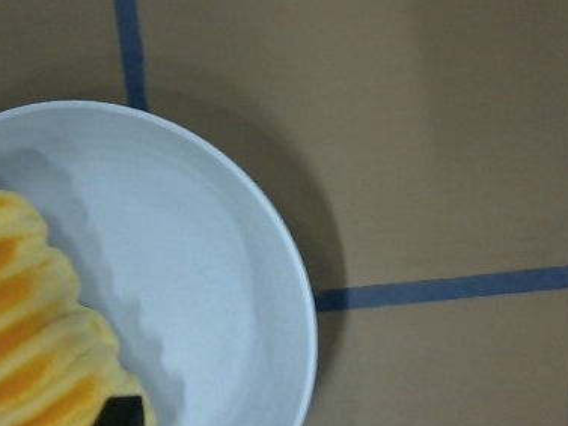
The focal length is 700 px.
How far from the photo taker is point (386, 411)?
32.1cm

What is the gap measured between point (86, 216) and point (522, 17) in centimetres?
20.8

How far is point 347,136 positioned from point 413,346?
0.098 metres

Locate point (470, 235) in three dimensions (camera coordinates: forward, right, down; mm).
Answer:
(302, 80, 10)

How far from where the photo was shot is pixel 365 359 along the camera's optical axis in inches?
12.53

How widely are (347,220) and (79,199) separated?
0.121 metres

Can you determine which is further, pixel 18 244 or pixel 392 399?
pixel 392 399

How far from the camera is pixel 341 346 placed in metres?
0.319

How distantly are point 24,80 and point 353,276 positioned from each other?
0.171m

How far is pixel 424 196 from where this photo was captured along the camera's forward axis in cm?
30.1

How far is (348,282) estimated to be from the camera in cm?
31.3

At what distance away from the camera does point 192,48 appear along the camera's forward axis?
0.302 m

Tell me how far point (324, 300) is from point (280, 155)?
6.7 centimetres

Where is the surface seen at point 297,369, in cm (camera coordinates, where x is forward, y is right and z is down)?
(29.9, 0.6, 6.5)

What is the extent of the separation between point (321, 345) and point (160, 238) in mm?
87

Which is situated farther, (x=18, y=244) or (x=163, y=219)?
(x=163, y=219)

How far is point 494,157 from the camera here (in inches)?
11.59

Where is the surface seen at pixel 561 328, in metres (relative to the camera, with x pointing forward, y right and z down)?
(0.304, 0.120, 0.050)

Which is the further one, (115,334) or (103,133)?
(115,334)

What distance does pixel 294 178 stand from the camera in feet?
1.008

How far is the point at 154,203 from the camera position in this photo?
31.5cm
